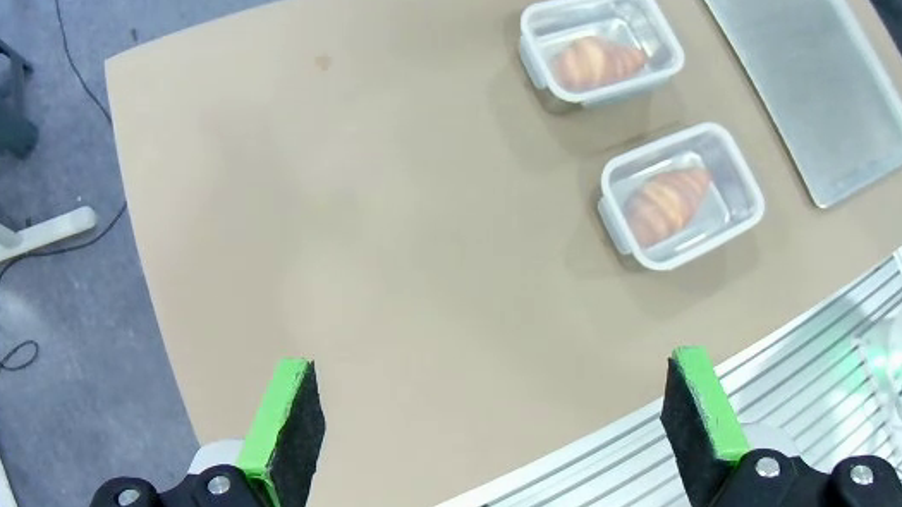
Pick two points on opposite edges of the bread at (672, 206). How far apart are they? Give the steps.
Actual size ≈ 6.5 cm
Edge pixels: (655, 178), (685, 226)
Apparent size = √((685 − 655)² + (226 − 178)²) = 57 px
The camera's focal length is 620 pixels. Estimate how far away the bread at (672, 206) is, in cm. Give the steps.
Depth = focal length × actual size / apparent size = 620 × 6.5 / 57 = 70.7 cm
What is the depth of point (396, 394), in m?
0.599
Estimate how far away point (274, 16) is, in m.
0.698
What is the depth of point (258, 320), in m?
0.592
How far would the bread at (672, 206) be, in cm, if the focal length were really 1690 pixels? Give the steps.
Depth = focal length × actual size / apparent size = 1690 × 6.5 / 57 = 192.7 cm
